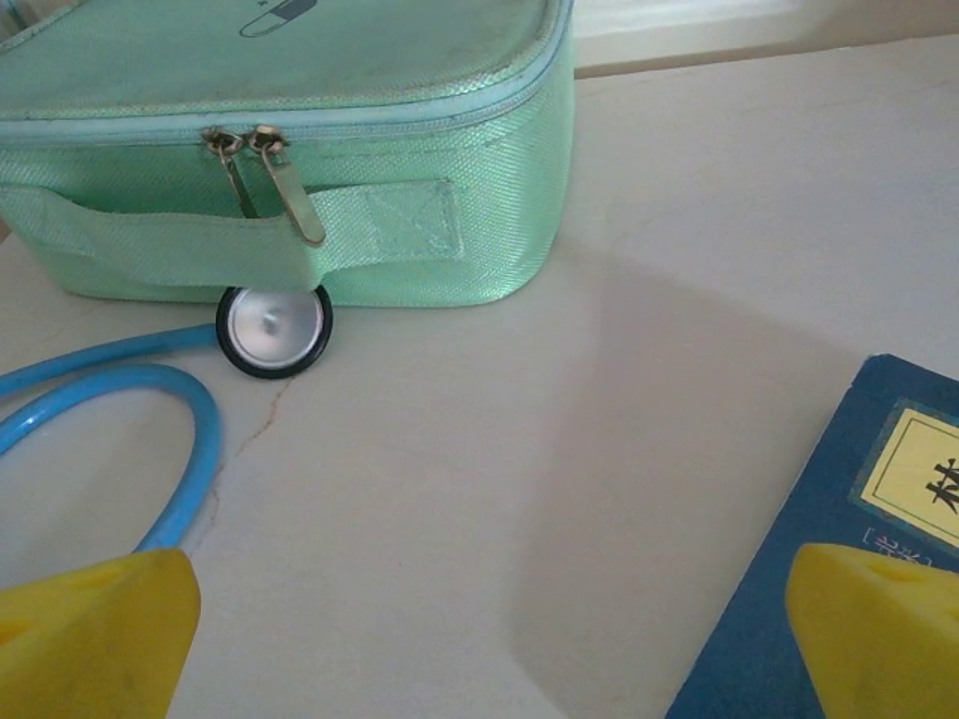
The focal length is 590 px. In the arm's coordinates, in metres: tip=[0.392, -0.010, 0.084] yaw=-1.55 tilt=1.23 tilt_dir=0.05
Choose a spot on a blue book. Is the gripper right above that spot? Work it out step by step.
Blue book: pixel (773, 610)
Spot straight below the gripper: (519, 704)
Gap right in the picture ≈ 0.062 m
Gap up in the picture ≈ 0.015 m
Picture right, in the arm's axes = (cos(yaw), sin(yaw)) = (cos(-1.55), sin(-1.55)) = (0.021, -1.000)
Picture up, in the arm's axes = (-sin(yaw), cos(yaw)) = (1.000, 0.021)
Move = gap right × picture right + gap up × picture up = 0.062 × (0.021, -1.000) + 0.015 × (1.000, 0.021) = (0.016, -0.062) m
New position = tip + move = (0.392, -0.010) + (0.016, -0.062) = (0.408, -0.072) m
Distance to move = √(0.016² + (-0.062)²) = 0.064 m
Lined up (within 0.02 m)? 0.064 ≥ 0.02, so no
